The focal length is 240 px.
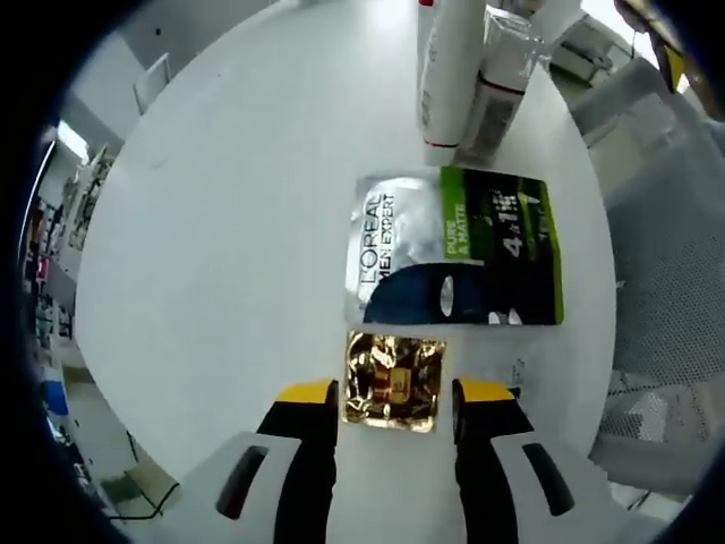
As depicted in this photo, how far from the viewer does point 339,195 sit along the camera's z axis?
0.17m

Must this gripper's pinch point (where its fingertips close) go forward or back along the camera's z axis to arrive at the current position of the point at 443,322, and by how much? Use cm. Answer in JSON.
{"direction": "forward", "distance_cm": 2.1}

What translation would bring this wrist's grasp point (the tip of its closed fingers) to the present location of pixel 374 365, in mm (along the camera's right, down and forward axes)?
(-4, 5, 21)

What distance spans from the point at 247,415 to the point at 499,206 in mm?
250

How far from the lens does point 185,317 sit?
0.16m

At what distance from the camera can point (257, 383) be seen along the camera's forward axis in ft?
0.48

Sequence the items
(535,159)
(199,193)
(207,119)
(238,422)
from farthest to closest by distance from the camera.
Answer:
(207,119), (199,193), (535,159), (238,422)

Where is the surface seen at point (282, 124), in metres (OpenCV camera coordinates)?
(-0.106, -0.159, 0.194)

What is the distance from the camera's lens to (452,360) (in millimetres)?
142

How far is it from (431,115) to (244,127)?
0.730 feet

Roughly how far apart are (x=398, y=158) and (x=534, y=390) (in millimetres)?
202

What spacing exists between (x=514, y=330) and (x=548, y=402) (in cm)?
6.7

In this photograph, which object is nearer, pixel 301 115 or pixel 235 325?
pixel 235 325

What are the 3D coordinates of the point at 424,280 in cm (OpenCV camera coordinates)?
(2.5, 0.2, 15.0)

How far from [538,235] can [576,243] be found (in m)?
0.04

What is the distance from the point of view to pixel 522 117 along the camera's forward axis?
177 millimetres

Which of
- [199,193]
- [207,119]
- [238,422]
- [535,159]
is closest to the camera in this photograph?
[238,422]

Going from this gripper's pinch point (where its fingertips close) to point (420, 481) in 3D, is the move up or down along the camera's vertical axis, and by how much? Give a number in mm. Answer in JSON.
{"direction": "down", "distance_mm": 95}

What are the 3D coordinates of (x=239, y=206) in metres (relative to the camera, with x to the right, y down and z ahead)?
(-0.129, -0.063, 0.177)

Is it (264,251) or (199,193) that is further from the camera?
(199,193)

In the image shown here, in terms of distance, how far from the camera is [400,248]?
0.15m

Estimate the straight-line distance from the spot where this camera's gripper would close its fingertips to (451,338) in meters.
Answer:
0.05

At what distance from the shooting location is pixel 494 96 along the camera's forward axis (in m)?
0.10

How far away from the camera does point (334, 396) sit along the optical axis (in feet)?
0.30

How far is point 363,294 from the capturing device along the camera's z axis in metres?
0.15

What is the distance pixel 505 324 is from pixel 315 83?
1.035ft
